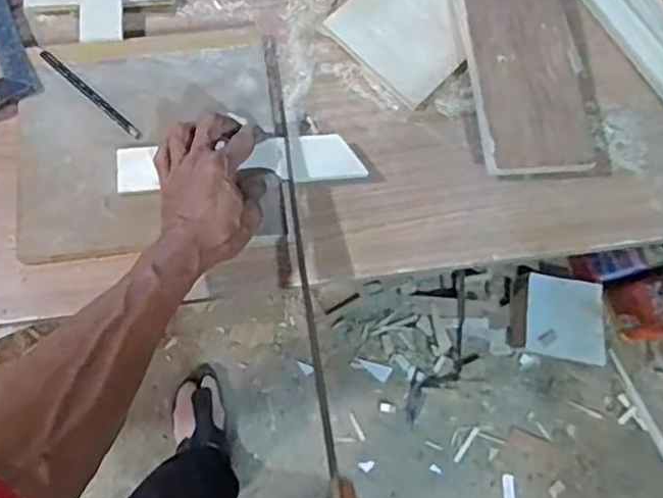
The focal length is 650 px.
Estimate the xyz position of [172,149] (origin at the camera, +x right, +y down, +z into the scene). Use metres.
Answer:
(-0.134, -0.084, 0.533)

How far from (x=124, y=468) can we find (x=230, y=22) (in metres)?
0.891

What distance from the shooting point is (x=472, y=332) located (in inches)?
51.29

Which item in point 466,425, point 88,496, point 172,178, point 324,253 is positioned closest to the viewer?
point 172,178

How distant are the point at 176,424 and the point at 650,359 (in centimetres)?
90.8

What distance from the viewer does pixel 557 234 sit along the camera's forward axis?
2.010 ft

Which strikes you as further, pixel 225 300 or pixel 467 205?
pixel 225 300

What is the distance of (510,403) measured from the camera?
4.336 ft

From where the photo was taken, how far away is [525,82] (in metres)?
0.601

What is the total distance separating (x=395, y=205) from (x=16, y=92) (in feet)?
1.190

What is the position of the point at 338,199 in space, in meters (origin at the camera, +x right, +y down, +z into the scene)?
(0.005, -0.046, 0.595)

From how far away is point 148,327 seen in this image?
1.385 feet

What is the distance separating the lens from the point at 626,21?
0.664 metres

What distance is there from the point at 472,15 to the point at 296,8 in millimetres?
170

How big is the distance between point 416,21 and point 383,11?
34 millimetres

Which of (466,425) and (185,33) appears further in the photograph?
(466,425)

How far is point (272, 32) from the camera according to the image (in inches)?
24.49

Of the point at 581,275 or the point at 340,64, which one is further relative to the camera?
the point at 581,275

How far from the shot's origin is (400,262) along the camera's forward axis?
1.937 feet

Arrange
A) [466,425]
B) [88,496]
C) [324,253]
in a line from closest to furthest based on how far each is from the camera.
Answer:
[324,253]
[88,496]
[466,425]

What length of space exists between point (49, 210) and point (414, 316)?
0.876 meters

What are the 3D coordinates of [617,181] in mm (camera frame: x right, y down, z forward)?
(258, -65, 628)

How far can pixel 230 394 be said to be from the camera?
49.93 inches
